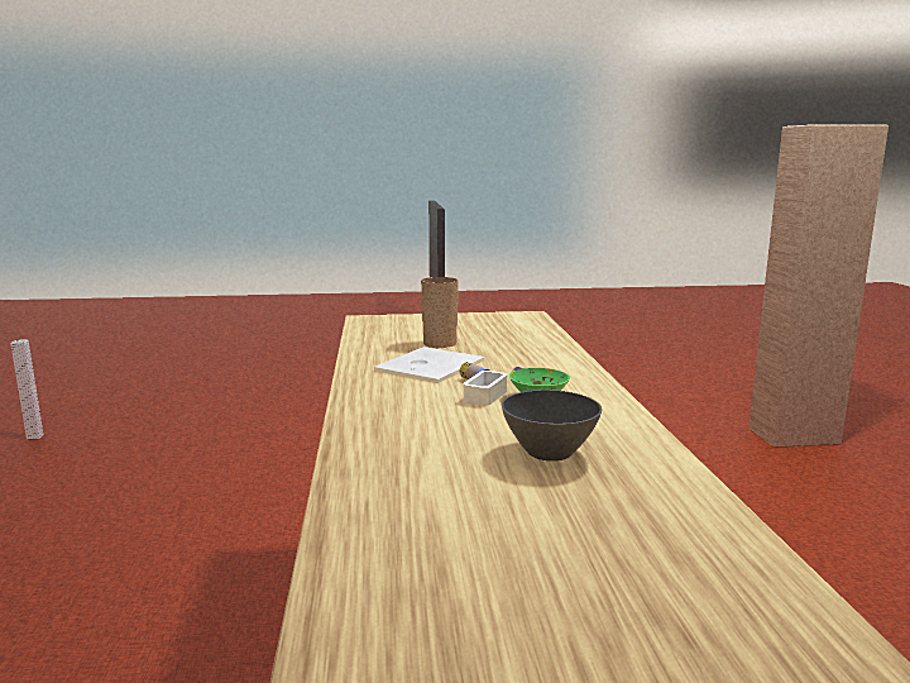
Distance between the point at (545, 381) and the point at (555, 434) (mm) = 346
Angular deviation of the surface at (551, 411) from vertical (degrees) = 28
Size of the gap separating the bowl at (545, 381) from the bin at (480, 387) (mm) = 14
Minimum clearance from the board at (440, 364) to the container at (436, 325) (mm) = 32
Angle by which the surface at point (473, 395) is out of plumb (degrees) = 0
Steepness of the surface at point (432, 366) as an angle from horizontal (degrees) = 1
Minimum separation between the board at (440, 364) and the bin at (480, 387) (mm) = 85
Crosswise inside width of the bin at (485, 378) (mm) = 39
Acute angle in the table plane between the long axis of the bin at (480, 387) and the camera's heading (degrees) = 26
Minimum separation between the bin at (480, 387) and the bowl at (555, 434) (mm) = 151
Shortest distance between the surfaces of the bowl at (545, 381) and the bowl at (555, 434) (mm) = 115
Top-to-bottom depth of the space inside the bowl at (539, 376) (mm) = 37
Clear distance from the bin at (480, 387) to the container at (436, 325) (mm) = 296
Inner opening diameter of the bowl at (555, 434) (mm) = 141
